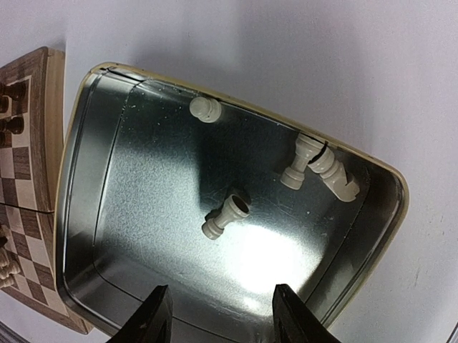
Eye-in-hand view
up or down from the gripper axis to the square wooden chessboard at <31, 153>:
Up
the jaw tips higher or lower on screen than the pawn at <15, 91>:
Lower
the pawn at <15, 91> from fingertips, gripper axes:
0.181 m to the left, 0.083 m up and 0.111 m forward
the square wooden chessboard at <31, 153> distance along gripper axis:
0.098 m
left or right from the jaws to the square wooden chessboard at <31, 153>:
Left
